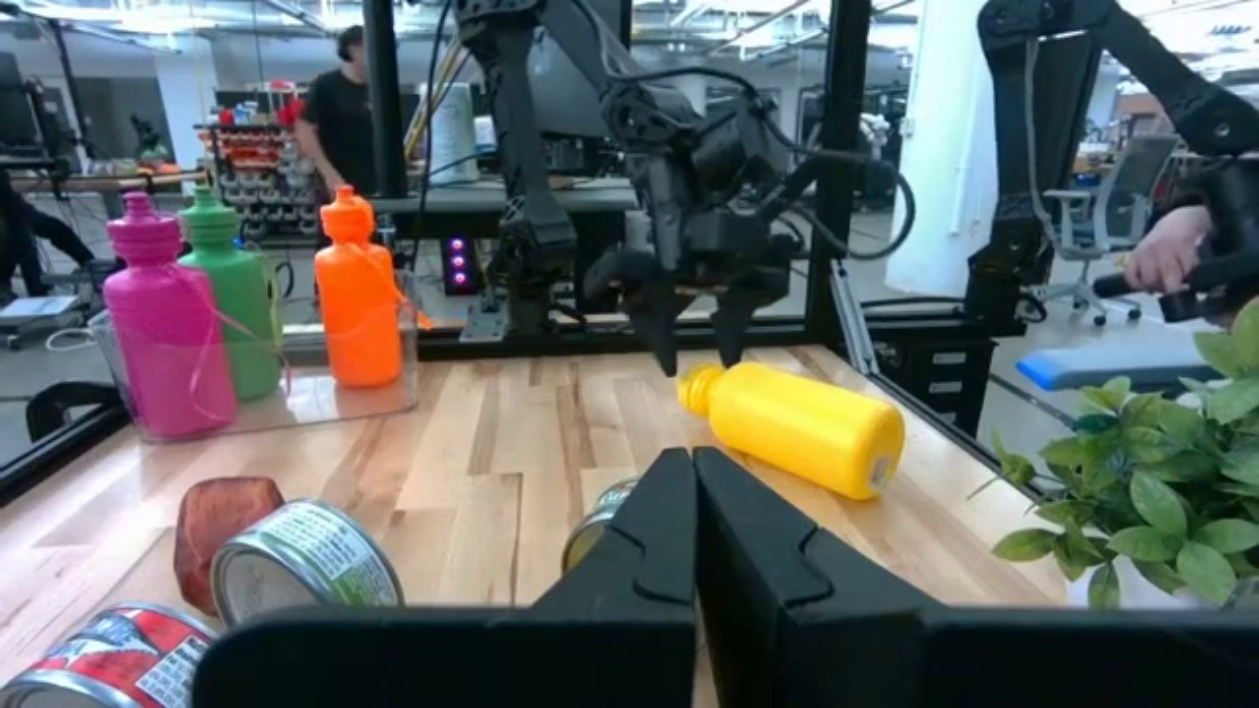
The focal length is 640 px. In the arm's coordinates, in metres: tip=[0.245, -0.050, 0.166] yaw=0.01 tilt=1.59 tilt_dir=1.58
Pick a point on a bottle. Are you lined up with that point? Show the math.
Bottle: at (797, 421)
Where the gripper would land, going straight down: below the picture
Error right in the picture ≈ 0.108 m
Error up in the picture ≈ 0.326 m
Picture right, in the arm's axes = (cos(yaw), sin(yaw)) = (cos(0.01), sin(0.01)) = (1.000, 0.010)
Picture up, in the arm's axes = (-sin(yaw), cos(yaw)) = (-0.010, 1.000)
Move = error right · picture right + error up · picture up = 0.108 · (1.000, 0.010) + 0.326 · (-0.010, 1.000) = (0.105, 0.327) m
Goal = tip + move = (0.245, -0.050) + (0.105, 0.327) = (0.350, 0.277) m
Distance to move = √(0.105² + 0.327²) = 0.343 m
Lined up (within 0.02 m)? 0.343 ≥ 0.02, so no
